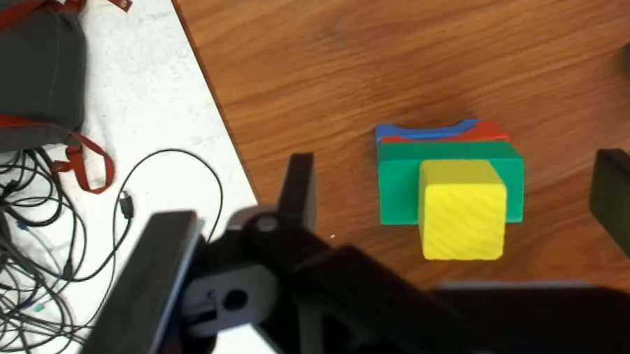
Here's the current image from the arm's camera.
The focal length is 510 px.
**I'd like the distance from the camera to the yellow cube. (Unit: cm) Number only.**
18.1

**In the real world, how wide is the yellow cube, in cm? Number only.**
3.1

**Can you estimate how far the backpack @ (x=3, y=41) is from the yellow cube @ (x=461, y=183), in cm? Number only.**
100.1

